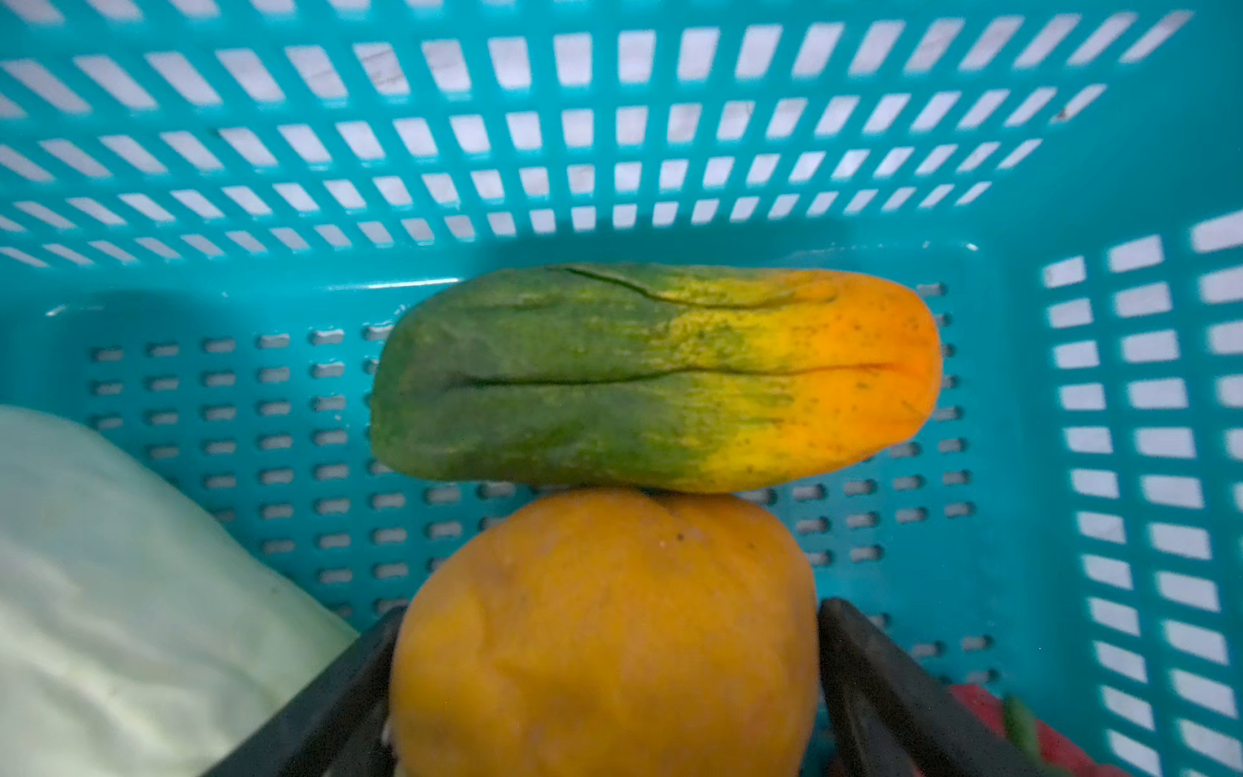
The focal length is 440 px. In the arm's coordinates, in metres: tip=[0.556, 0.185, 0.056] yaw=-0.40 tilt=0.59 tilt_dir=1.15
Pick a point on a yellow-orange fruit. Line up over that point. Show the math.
Yellow-orange fruit: at (606, 672)
Where the gripper would land: (609, 625)
Error right in the image ≈ -0.001 m
Error up in the image ≈ 0.007 m (as if seen from straight overhead; perspective puts the point's pixel below the landing spot)
Image right, in the arm's axes = (cos(yaw), sin(yaw)) = (cos(-0.40), sin(-0.40)) = (0.921, -0.389)
Image up, in the arm's axes = (-sin(yaw), cos(yaw)) = (0.389, 0.921)
Move = error right · image right + error up · image up = -0.001 · (0.921, -0.389) + 0.007 · (0.389, 0.921) = (0.002, 0.007) m
Target = tip + move = (0.556, 0.185) + (0.002, 0.007) = (0.558, 0.192) m
Distance to move = √(0.002² + 0.007²) = 0.007 m
Lined up before moving (within 0.02 m)? 0.007 < 0.02, so yes
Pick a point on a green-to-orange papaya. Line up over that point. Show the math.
Green-to-orange papaya: at (646, 376)
Where the gripper would land: (609, 625)
Error right in the image ≈ 0.007 m
Error up in the image ≈ 0.050 m
Image right, in the arm's axes = (cos(yaw), sin(yaw)) = (cos(-0.40), sin(-0.40)) = (0.921, -0.389)
Image up, in the arm's axes = (-sin(yaw), cos(yaw)) = (0.389, 0.921)
Move = error right · image right + error up · image up = 0.007 · (0.921, -0.389) + 0.050 · (0.389, 0.921) = (0.026, 0.043) m
Target = tip + move = (0.556, 0.185) + (0.026, 0.043) = (0.582, 0.228) m
Distance to move = √(0.026² + 0.043²) = 0.050 m
Lined up before moving (within 0.02 m)? 0.050 ≥ 0.02, so no
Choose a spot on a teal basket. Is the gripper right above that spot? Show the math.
Teal basket: at (606, 135)
Where the gripper would land: (609, 625)
Error right in the image ≈ -0.001 m
Error up in the image ≈ 0.094 m
Image right, in the arm's axes = (cos(yaw), sin(yaw)) = (cos(-0.40), sin(-0.40)) = (0.921, -0.389)
Image up, in the arm's axes = (-sin(yaw), cos(yaw)) = (0.389, 0.921)
Move = error right · image right + error up · image up = -0.001 · (0.921, -0.389) + 0.094 · (0.389, 0.921) = (0.036, 0.087) m
Target = tip + move = (0.556, 0.185) + (0.036, 0.087) = (0.592, 0.272) m
Distance to move = √(0.036² + 0.087²) = 0.094 m
Lined up (within 0.02 m)? 0.094 ≥ 0.02, so no
